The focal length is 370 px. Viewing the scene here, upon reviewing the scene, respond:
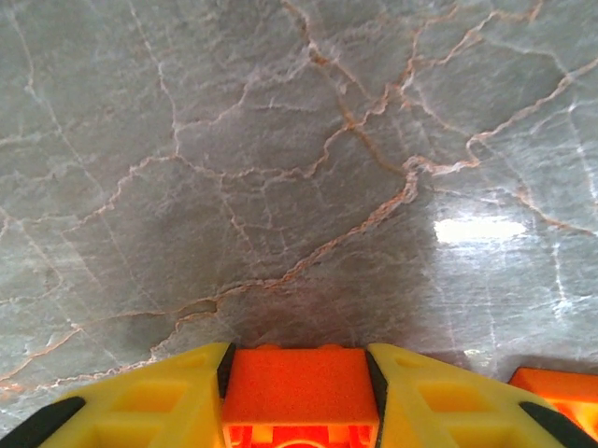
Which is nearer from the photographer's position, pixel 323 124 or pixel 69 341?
pixel 323 124

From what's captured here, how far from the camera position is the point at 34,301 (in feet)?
0.290

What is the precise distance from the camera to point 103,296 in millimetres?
87

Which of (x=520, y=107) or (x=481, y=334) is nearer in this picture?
(x=520, y=107)

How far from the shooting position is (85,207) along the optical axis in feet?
0.250

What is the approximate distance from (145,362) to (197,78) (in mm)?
75

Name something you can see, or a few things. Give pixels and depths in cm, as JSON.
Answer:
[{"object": "orange lego", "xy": [295, 393], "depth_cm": 8.0}, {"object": "grey worktop", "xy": [280, 141], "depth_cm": 6.9}]

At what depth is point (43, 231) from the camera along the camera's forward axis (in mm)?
79

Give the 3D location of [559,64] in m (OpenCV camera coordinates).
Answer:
(0.046, -0.028, 0.063)

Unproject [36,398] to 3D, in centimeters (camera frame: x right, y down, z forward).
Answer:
(-7.5, 5.0, 10.6)

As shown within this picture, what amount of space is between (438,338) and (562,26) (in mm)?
70

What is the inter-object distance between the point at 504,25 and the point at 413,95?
1.7cm

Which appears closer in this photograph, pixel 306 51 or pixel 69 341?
pixel 306 51

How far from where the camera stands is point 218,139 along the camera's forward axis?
6.9cm

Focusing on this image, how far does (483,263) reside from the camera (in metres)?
0.082

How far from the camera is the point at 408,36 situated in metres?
0.061

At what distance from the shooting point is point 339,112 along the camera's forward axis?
0.067 m

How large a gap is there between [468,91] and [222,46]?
44 millimetres
